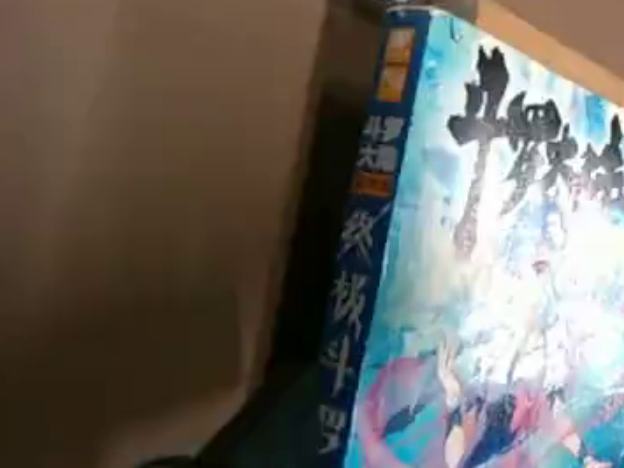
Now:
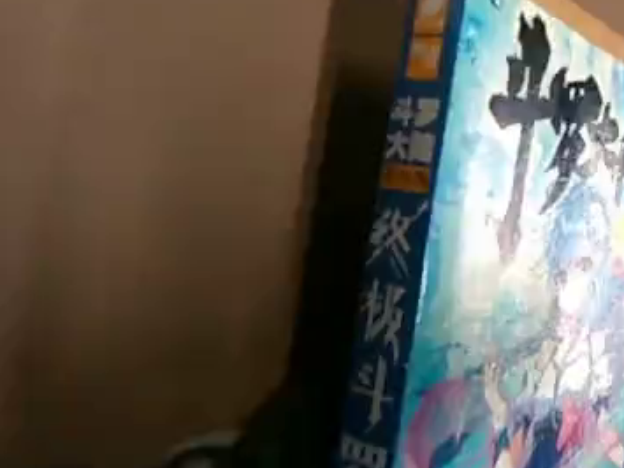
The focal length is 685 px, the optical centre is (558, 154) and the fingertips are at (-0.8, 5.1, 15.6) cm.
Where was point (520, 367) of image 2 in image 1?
[474, 353]
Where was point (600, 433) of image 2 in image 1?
[554, 421]
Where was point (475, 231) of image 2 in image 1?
[432, 231]
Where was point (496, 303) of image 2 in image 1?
[451, 295]
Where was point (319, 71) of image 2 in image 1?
[306, 94]
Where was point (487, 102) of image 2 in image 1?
[446, 122]
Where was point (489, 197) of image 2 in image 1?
[446, 203]
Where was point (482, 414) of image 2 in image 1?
[436, 391]
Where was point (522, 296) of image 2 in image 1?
[477, 291]
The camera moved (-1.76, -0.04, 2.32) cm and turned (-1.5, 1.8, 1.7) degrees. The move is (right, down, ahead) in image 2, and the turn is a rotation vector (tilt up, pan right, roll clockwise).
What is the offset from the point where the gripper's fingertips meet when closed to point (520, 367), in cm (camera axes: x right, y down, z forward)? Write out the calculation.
Match in image 1: (474, 353)
Lens distortion: small
Without the rotation = (474, 353) rotated by (1.5, -1.8, -1.7) degrees = (458, 337)
Parallax in x = 458 - 520 = -62 px
Pixels from centre = 458 - 558 = -100 px
Depth = (focal length * move right - pixels from centre * move ahead) / parallax = (685 * (-1.76) - (-100) * 2.32) / (-62) = (-1205.6 - (-232)) / (-62) = -973.6 / (-62) = 15.7 cm
Right of the camera = (x - centre x) * depth / focal length = (520 - 558) * 15.7 / 685 = -0.9 cm
Down from the camera = (y - centre y) * depth / focal length = (367 - 154) * 15.7 / 685 = 4.9 cm
Offset = (right, down, depth) - fingertips = (-0.9, 4.9, 15.7) - (-0.8, 5.1, 15.6) = (-0.1, -0.2, 0.1) cm
If I closed now, would that point be between the fingertips? yes
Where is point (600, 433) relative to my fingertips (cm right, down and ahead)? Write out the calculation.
Match in image 1: (554, 421)
Lens distortion: small
Without the rotation = (554, 421) rotated by (1.5, -1.8, -1.7) degrees = (540, 401)
Parallax in x = 540 - 600 = -60 px
Pixels from centre = 540 - 558 = -18 px
Depth = (focal length * move right - pixels from centre * move ahead) / parallax = (685 * (-1.76) - (-18) * 2.32) / (-60) = (-1205.6 - (-41.76)) / (-60) = -1163.84 / (-60) = 19.4 cm
Right of the camera = (x - centre x) * depth / focal length = (600 - 558) * 19.4 / 685 = 1.2 cm
Down from the camera = (y - centre y) * depth / focal length = (433 - 154) * 19.4 / 685 = 7.9 cm
Offset = (right, down, depth) - fingertips = (1.2, 7.9, 19.4) - (-0.8, 5.1, 15.6) = (2.0, 2.8, 3.8) cm
If I closed now, would that point be between the fingertips? no
